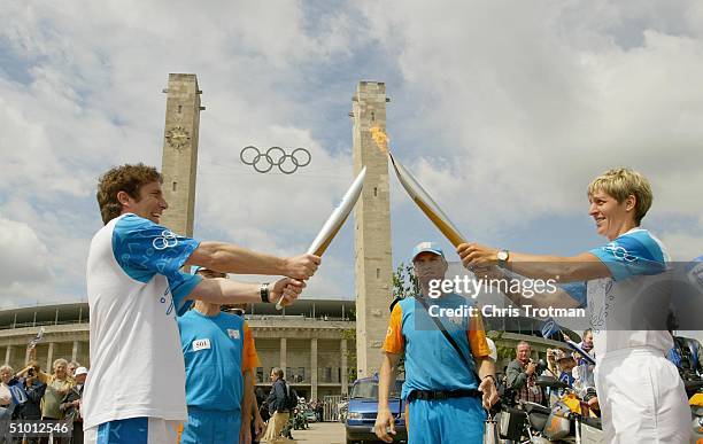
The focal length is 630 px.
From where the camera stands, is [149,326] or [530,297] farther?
[530,297]

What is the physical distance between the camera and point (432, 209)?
387cm

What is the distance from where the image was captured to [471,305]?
15.7ft

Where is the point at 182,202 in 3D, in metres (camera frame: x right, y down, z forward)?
(-10.63, -1.23, 39.22)

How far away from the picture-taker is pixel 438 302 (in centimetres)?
475

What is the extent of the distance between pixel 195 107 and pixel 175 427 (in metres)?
40.5

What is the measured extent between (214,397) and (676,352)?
13.0 feet

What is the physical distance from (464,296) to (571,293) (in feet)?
4.90

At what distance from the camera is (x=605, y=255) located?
2.95m

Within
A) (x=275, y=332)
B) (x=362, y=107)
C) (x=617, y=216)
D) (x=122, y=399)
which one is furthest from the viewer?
(x=275, y=332)

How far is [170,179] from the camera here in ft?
127

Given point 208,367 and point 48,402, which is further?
point 48,402

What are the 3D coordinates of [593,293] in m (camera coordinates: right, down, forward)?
(1.26, 0.37, 3.25)

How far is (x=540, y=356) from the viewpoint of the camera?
6788 centimetres

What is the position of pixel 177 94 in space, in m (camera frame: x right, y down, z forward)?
(-11.32, -8.29, 40.66)

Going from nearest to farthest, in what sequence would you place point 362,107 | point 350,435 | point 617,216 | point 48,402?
point 617,216 < point 48,402 < point 350,435 < point 362,107

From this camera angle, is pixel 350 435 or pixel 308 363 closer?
pixel 350 435

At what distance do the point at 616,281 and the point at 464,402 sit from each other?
1.77 meters

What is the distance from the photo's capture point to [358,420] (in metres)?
14.6

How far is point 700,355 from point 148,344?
4923 mm

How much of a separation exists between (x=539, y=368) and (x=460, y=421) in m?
6.89

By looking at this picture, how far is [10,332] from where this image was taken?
6338 centimetres

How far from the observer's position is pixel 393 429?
474cm
